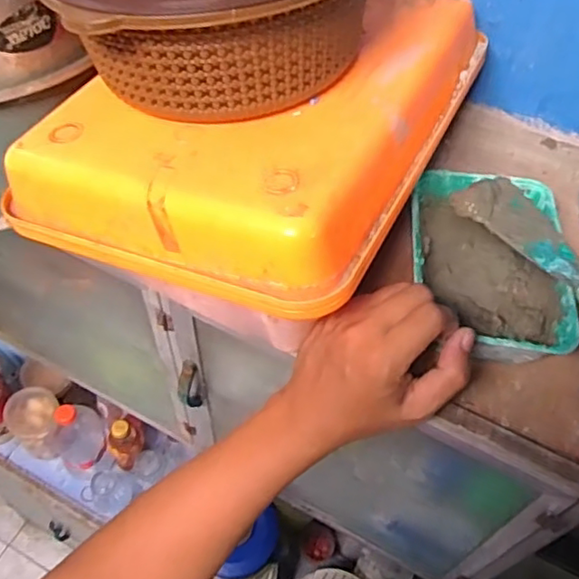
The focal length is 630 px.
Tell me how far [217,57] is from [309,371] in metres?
0.206

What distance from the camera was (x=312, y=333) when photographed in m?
0.428

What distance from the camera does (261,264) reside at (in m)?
0.362

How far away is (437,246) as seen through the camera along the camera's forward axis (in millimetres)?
535

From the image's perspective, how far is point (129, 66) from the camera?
15.37 inches

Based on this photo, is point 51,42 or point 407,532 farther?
point 407,532

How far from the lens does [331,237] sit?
35.9 cm

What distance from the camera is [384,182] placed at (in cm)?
40.6

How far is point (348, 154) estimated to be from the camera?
1.237 feet

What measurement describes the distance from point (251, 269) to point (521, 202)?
0.685 feet

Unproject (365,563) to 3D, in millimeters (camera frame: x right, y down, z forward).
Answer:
(138, 499, 1146)

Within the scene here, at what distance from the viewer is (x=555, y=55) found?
545 mm

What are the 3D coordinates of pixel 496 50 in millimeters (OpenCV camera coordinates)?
(186, -215, 564)

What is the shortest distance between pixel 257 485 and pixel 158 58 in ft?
0.927

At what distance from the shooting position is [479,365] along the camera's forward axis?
46.8cm

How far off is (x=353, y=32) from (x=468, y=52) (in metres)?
0.143

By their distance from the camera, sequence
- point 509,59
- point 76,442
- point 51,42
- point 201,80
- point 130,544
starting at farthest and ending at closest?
point 76,442
point 509,59
point 51,42
point 130,544
point 201,80

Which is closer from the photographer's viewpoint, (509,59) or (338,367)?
(338,367)

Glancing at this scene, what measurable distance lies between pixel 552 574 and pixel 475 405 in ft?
2.892

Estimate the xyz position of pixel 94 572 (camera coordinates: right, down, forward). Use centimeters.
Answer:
(-13.2, 19.1, 42.4)

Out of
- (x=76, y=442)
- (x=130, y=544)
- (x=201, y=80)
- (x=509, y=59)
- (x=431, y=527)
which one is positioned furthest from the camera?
(x=76, y=442)

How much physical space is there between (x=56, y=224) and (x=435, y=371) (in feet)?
0.903

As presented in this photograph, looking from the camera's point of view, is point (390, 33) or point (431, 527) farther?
point (431, 527)
